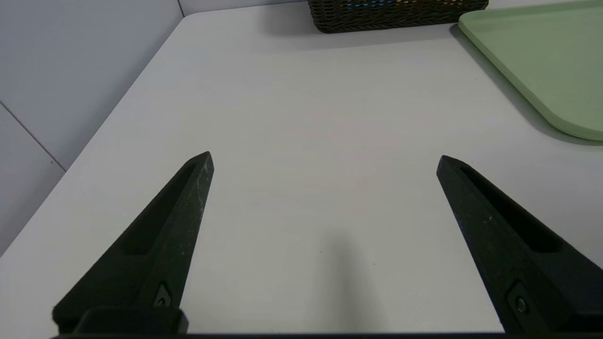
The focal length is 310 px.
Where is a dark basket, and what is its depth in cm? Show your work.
Position in the image: (395, 19)
Edges: (312, 16), (459, 16)
Size in the image = 459 - 312 = 147 px
Real size ≈ 20.4 cm
Depth = focal length · real size / size in the image = 310 · 20.4 / 147 = 43.0 cm
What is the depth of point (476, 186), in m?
0.098
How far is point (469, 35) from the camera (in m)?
0.368
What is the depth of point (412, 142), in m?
0.257
